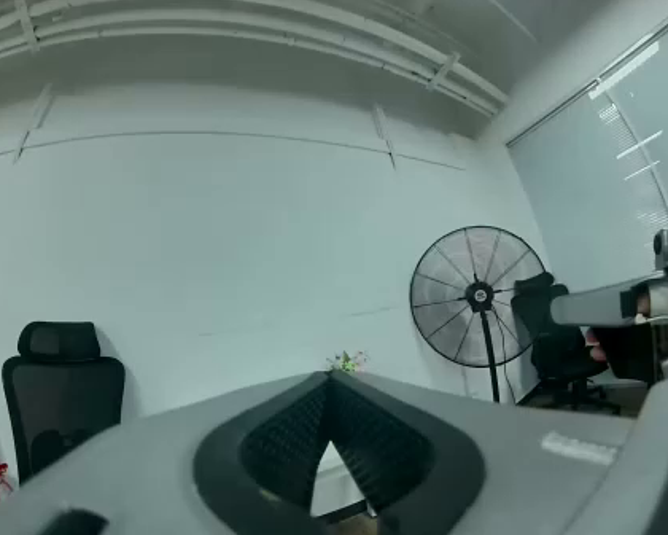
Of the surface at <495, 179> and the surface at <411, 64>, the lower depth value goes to the surface at <411, 64>.
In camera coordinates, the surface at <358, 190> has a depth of 141cm.
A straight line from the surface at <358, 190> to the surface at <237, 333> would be 104cm long.
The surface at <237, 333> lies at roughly 96cm from the camera.
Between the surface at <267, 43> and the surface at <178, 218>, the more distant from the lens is the surface at <267, 43>.
